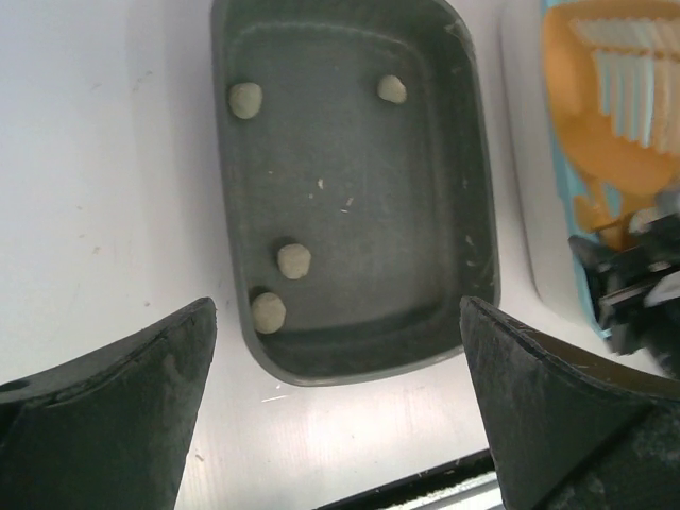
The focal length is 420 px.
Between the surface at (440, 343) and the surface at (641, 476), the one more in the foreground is the surface at (641, 476).
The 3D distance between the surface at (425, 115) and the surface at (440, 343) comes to 24.5 cm.
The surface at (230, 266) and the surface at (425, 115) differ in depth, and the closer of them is the surface at (230, 266).
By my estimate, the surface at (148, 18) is 35.3 cm from the camera.
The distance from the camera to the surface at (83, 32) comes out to 33.4 cm.
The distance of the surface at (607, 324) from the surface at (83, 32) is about 46.1 cm.
